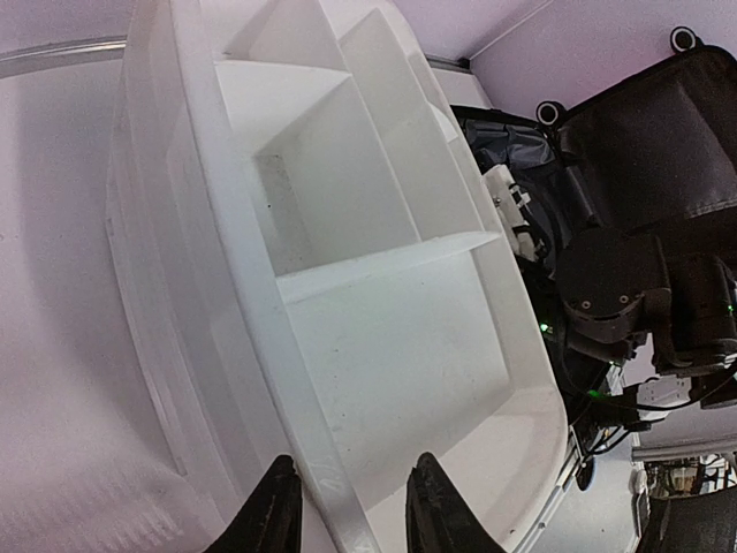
Find the distance between point column 124, row 438 and the camera.
=> About 0.249 m from the camera.
Quick one: depth of point column 252, row 327?
=> Estimated at 0.092 m.
What's the difference between how far point column 509, row 75 is and how far point column 57, row 350 is from the camera?
=> It's 0.512 m farther away.
Tell me if point column 469, row 143 is farther away than point column 419, row 173. Yes or no?
=> Yes
Give the depth of point column 80, row 134 relative to the camera.
=> Its depth is about 0.287 m.
